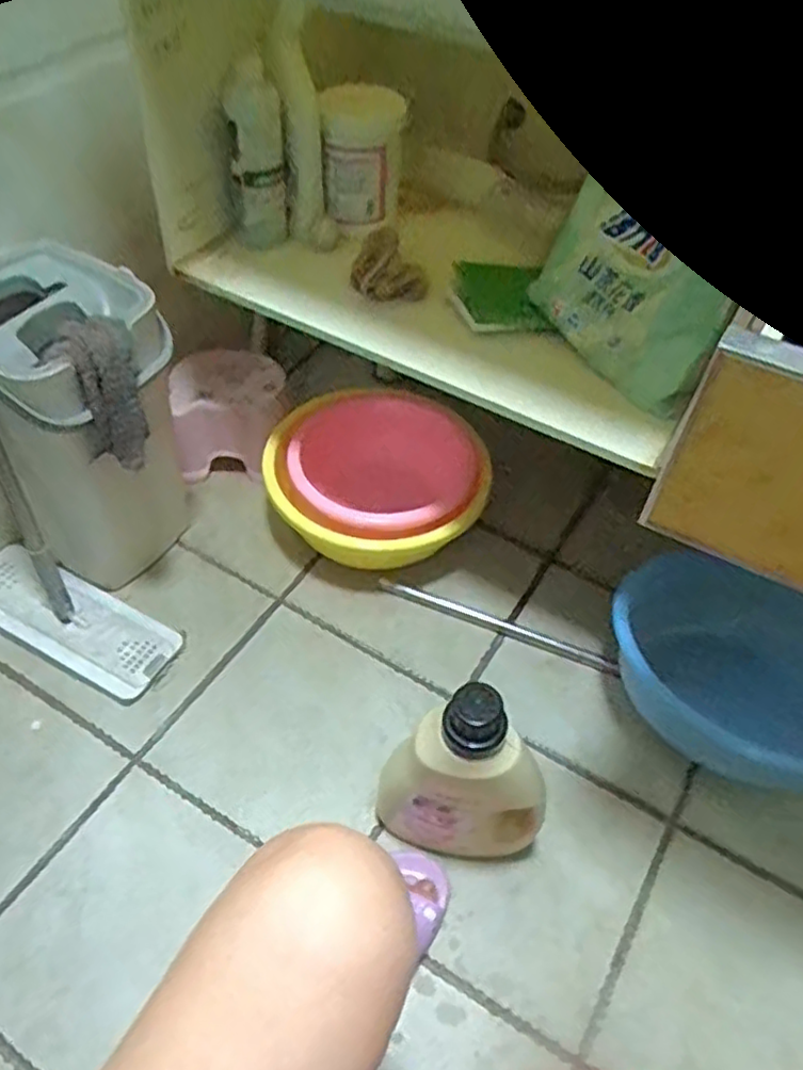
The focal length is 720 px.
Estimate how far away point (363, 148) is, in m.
0.85
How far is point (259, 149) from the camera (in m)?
0.83
